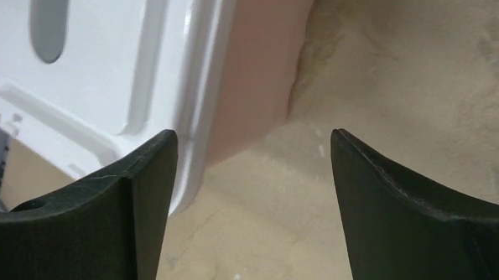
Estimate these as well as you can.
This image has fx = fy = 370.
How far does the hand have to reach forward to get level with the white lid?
51 mm forward.
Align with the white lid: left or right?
From what I can see, left.
